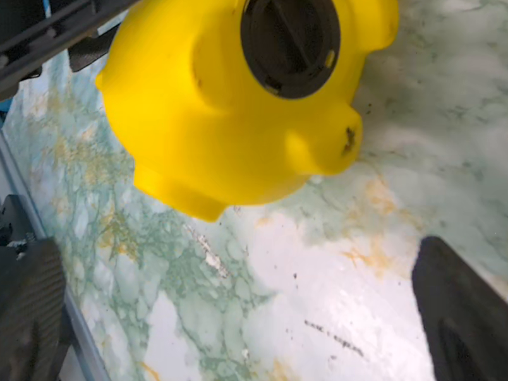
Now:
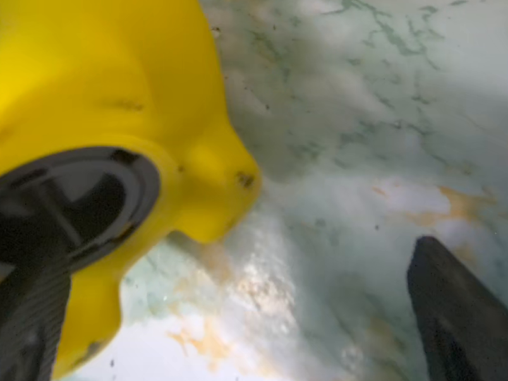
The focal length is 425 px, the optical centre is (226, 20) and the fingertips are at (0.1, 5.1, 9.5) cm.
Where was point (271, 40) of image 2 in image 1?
[421, 33]
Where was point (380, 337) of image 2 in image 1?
out of view
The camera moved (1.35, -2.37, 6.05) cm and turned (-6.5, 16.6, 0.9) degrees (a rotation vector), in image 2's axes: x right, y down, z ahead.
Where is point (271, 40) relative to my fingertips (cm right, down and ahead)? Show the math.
In image 1: (421, 33)
Lens distortion: small
Corrected for the turn = (421, 33) rotated by (6.5, -16.6, -0.9) degrees = (286, -17)
Parallax in y = -17 - 40 = -57 px
Pixels from centre = -17 - 20 = -37 px
Depth = (focal length * move down - pixels from centre * move ahead) / parallax = (425 * (-2.37) - (-37) * 6.05) / (-57) = (-1007.25 - (-223.85)) / (-57) = -783.4 / (-57) = 13.7 cm
Right of the camera = (x - centre x) * depth / focal length = (271 - 226) * 13.7 / 425 = 1.5 cm
Down from the camera = (y - centre y) * depth / focal length = (40 - 20) * 13.7 / 425 = 0.6 cm
From the fingertips = (right, down, depth) - fingertips = (1.5, 0.6, 13.7) - (0.1, 5.1, 9.5) = (1.4, -4.5, 4.2) cm
Would closing now pinch that exact spot? no
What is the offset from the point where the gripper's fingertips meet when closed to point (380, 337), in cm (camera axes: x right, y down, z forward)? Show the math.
In image 1: out of view, so can't triangulate
Estimated depth: about 10.6 cm
Right of the camera: about 3.8 cm
Down from the camera: about 7.4 cm
From the fingertips = (right, down, depth) - fingertips = (3.8, 7.4, 10.6) - (0.1, 5.1, 9.5) = (3.7, 2.3, 1.1) cm
Would closing now pinch that exact spot? no
